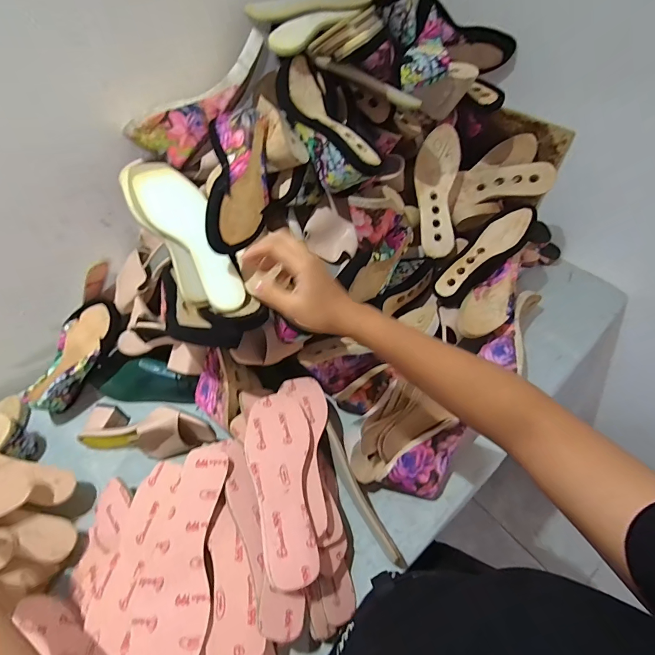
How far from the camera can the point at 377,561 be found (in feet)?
1.706

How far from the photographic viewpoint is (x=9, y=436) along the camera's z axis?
0.573m

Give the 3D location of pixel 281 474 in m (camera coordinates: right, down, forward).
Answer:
(-0.061, 0.192, 0.477)

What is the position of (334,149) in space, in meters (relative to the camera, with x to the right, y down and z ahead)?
(0.009, -0.247, 0.507)

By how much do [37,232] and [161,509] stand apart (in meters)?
0.495

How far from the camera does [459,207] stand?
745mm

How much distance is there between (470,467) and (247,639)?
0.420 meters

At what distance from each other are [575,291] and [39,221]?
1060 mm

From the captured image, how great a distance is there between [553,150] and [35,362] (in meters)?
1.125

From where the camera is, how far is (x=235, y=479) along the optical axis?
0.491 m

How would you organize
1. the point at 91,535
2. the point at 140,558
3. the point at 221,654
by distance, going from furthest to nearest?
the point at 91,535 → the point at 140,558 → the point at 221,654

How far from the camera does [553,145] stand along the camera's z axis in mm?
745

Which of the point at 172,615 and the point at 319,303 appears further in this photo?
the point at 172,615

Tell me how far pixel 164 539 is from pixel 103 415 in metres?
0.277

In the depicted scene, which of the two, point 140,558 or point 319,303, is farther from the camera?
point 140,558

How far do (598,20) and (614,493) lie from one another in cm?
68.6

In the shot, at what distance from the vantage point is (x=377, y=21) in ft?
1.958

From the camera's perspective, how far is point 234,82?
53.6 centimetres

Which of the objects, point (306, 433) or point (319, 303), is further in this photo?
point (306, 433)

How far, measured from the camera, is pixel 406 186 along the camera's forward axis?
2.477ft

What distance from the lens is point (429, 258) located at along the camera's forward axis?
71.5 centimetres

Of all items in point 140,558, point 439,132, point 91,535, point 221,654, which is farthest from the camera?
point 439,132

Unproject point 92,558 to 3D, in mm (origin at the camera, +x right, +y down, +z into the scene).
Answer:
(-327, 322, 507)
